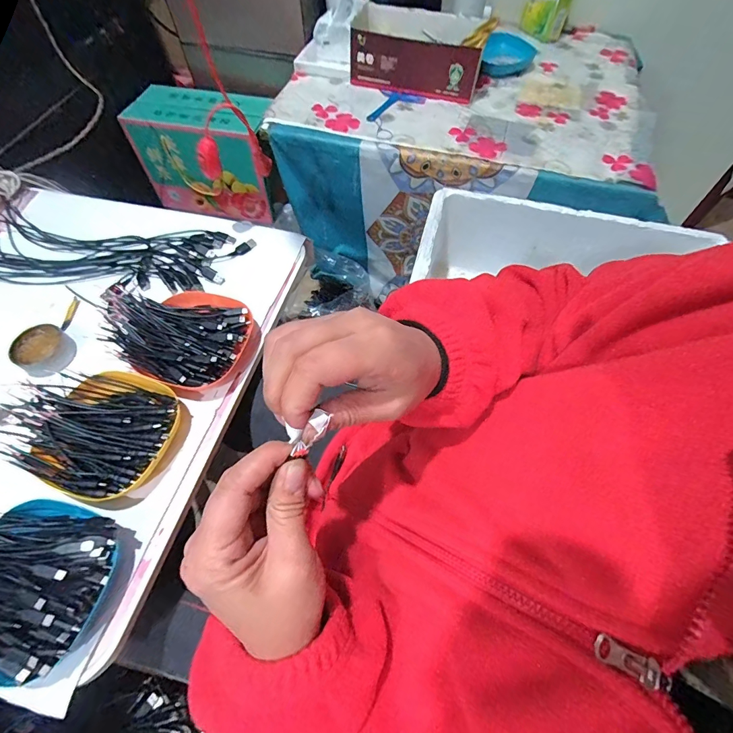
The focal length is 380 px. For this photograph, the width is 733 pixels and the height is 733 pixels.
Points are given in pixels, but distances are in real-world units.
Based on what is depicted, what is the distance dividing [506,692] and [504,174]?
0.72m

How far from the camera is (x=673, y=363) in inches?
8.22

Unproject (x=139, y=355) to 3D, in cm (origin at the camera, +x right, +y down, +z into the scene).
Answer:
(-26.9, -1.3, 45.4)

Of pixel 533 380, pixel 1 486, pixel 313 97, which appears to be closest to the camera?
pixel 533 380

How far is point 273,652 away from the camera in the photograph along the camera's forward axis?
20.1 centimetres

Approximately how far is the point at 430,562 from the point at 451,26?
3.071 ft

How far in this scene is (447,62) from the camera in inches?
28.26

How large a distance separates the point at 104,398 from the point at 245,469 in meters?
0.35

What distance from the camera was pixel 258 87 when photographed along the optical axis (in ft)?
3.08

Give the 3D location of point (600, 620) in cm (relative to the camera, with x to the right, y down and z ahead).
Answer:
(10.4, 11.3, 17.1)

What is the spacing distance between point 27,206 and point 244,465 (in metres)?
0.74

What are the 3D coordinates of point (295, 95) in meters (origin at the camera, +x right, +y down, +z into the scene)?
(-0.143, -0.547, 0.776)

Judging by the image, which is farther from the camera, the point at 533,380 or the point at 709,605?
the point at 533,380

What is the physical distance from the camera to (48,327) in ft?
1.64

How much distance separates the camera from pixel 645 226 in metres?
0.67

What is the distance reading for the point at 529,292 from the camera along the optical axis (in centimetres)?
34.2

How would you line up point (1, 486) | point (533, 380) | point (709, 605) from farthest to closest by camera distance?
point (1, 486)
point (533, 380)
point (709, 605)

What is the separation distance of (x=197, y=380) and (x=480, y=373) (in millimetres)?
328

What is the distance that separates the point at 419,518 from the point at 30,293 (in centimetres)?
63.2

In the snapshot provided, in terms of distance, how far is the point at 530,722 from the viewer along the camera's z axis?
0.16 meters

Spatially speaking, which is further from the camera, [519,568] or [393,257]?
[393,257]

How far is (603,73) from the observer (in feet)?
2.74
